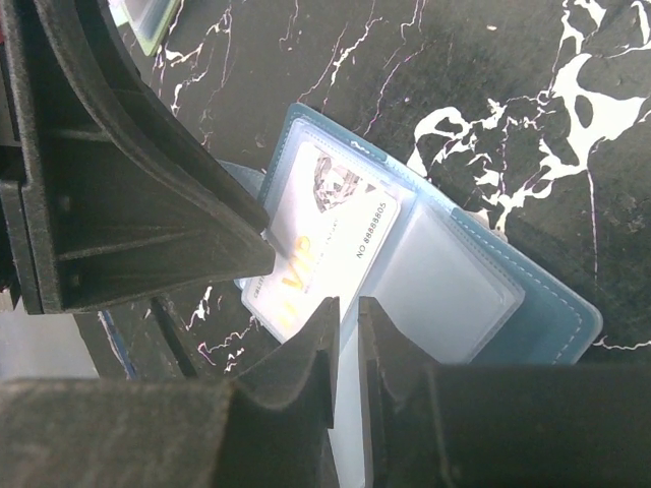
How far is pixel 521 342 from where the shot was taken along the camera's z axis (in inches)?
5.50

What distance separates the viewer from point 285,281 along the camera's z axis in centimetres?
20.2

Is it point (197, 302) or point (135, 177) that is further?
point (197, 302)

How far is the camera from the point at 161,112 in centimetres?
17.3

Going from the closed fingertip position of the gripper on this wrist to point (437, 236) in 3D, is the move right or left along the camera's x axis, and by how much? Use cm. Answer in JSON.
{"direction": "right", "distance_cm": 3.1}

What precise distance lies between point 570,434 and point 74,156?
5.75 inches

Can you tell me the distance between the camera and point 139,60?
312mm

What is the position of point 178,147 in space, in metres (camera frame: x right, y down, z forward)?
(-0.058, -0.038, 0.179)

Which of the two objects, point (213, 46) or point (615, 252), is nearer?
point (615, 252)

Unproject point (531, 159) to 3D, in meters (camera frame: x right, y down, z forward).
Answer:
(0.068, -0.028, 0.141)

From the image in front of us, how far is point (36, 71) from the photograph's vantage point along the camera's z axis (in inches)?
4.58

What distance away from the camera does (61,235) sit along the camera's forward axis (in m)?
0.14

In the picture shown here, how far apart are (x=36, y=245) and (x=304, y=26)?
144 mm

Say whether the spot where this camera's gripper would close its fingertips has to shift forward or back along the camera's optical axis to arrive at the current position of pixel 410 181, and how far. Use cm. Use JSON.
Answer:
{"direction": "forward", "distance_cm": 1.8}

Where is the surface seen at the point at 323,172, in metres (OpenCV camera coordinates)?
(0.000, -0.029, 0.182)

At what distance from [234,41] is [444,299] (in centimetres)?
18.1

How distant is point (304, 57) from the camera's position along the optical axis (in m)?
0.21

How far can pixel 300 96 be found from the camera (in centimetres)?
21.0

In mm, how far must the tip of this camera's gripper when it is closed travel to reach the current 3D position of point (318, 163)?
65

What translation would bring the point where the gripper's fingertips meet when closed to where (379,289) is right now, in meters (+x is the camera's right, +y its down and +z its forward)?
(0.013, -0.003, 0.019)

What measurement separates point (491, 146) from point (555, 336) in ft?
0.22

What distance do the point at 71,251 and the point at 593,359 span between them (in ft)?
0.55

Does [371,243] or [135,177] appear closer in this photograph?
[135,177]

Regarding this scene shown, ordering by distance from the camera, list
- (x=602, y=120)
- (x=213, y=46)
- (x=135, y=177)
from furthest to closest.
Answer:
(x=213, y=46)
(x=135, y=177)
(x=602, y=120)

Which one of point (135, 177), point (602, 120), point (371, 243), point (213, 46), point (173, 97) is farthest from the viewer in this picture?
point (173, 97)

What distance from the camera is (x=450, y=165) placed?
0.16 metres

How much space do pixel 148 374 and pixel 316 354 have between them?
0.30m
